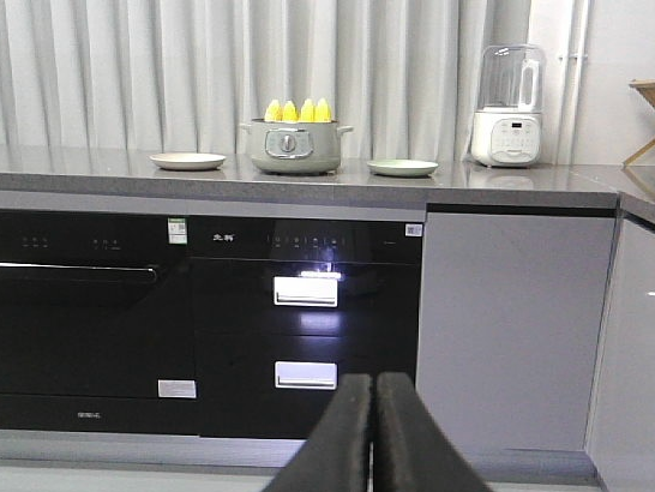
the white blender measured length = 36 cm
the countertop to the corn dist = 32 cm
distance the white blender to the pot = 74 cm
